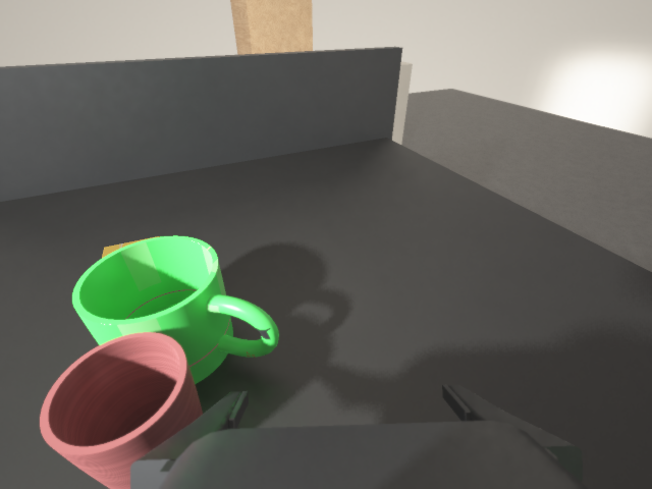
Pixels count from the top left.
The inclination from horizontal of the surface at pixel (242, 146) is 90°.
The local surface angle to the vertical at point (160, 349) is 2°.
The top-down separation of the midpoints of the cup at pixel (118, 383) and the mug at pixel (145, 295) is 7.0 centimeters.
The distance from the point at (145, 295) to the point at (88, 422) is 9.6 centimeters.
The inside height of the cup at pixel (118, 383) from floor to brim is 6.0 centimeters.
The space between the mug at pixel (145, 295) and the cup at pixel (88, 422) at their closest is 0.6 centimeters.
